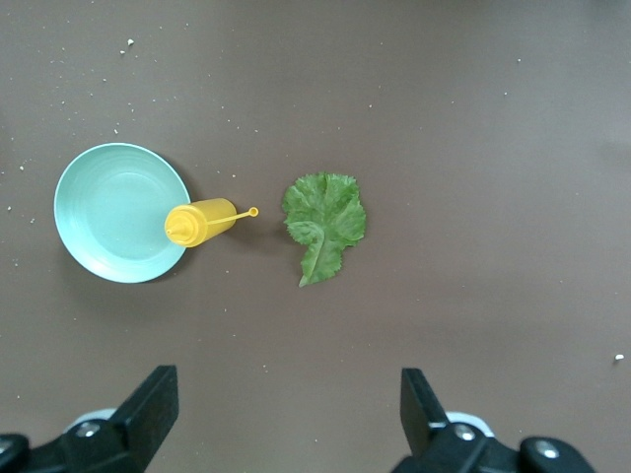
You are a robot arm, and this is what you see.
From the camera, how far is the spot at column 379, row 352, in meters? Roughly 0.587 m.
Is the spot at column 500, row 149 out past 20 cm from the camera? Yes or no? Yes.
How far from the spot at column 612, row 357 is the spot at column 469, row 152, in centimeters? Roughly 38.9 cm.
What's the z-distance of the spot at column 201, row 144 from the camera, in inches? Roughly 21.3 in.
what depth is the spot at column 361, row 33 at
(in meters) Roughly 0.515 m.
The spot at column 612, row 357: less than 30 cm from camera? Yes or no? No.
